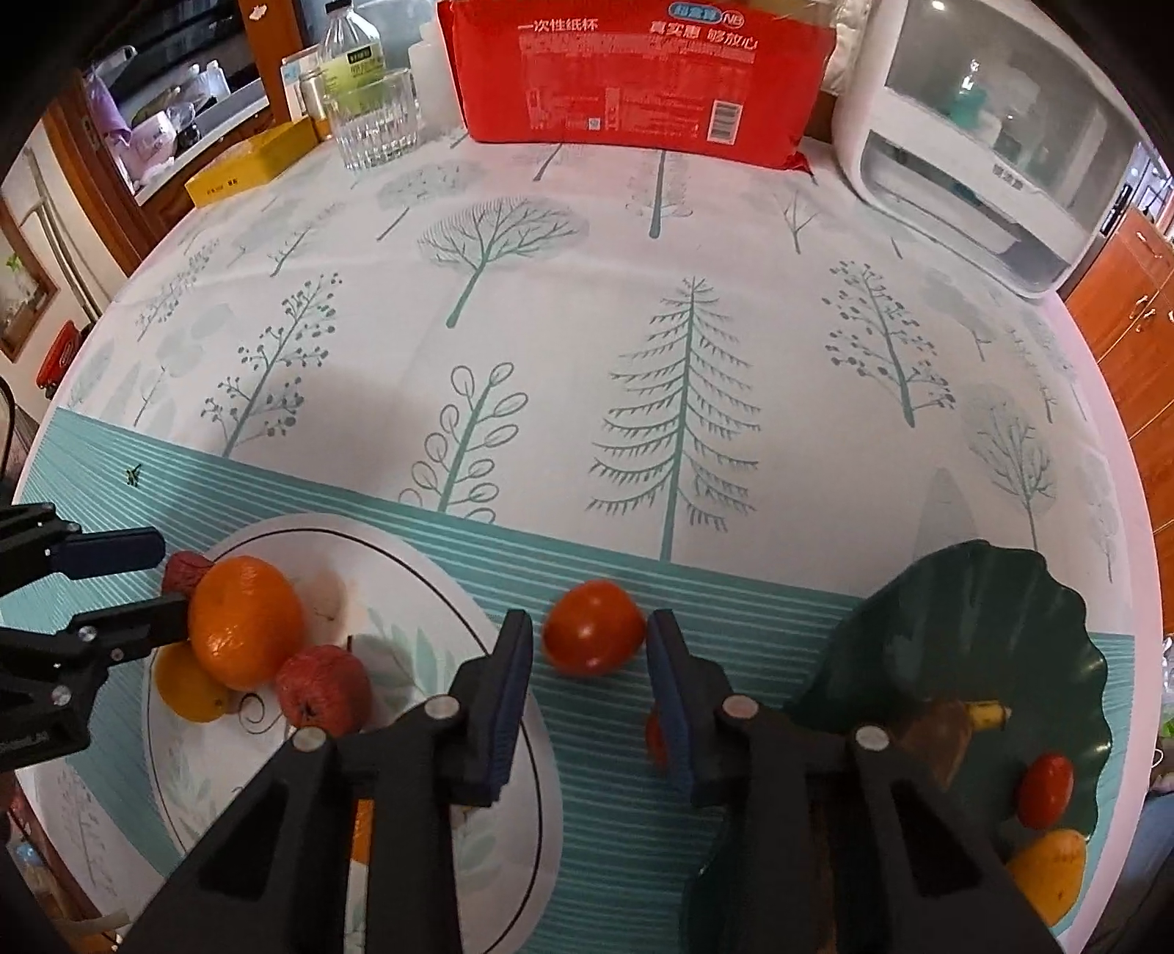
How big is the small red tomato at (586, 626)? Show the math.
True size: about 2.5 cm
Edges: (562, 596), (619, 668)
Apparent size = sqrt((619 - 562)^2 + (668 - 596)^2) = 92 px
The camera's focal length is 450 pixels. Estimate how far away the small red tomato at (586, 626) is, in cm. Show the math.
Distance from the camera = focal length * true size / apparent size = 450 * 2.5 / 92 = 12.2 cm
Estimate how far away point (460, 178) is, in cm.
25.5
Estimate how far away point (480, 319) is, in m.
0.192
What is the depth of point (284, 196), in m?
0.278
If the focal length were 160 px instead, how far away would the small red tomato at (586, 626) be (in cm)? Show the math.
Distance from the camera = focal length * true size / apparent size = 160 * 2.5 / 92 = 4.3 cm
